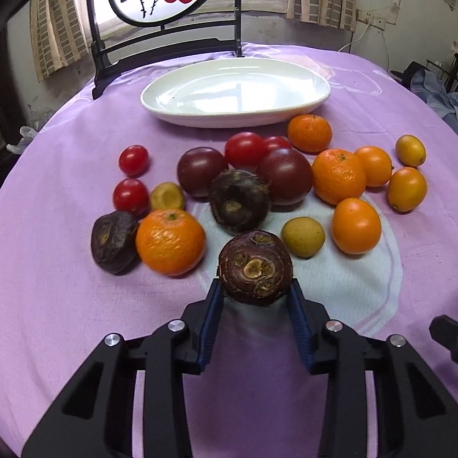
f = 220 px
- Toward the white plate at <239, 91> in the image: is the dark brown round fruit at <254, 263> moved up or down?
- Up
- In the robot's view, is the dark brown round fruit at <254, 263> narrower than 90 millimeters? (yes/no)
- Yes
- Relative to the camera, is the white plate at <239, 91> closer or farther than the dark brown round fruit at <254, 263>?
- Farther
